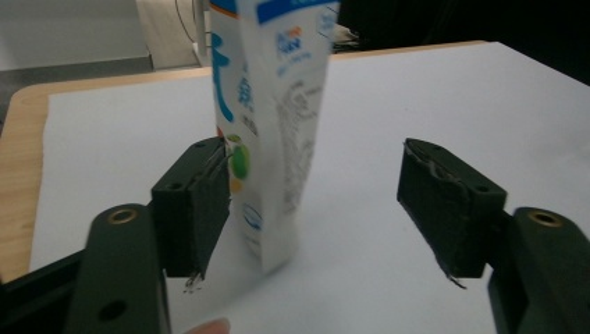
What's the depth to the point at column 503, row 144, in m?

0.334 m

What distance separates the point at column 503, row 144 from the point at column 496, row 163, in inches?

1.7 in

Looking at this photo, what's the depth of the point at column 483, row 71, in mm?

469 mm

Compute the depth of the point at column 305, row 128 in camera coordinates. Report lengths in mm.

151 mm

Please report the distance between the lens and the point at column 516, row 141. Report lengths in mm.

342 mm

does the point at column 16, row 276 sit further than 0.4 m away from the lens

No

